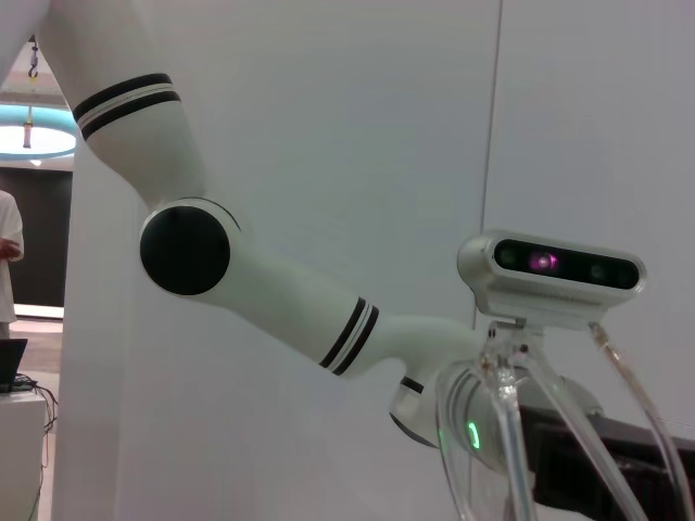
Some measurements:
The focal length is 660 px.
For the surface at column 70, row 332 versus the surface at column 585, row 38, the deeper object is the surface at column 70, row 332.
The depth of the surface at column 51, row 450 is 171.6 centimeters.
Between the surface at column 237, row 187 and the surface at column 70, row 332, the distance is 92.5 centimeters.
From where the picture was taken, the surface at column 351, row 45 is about 71.5 centimeters away.
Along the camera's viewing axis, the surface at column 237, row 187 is 75.1 centimeters out.
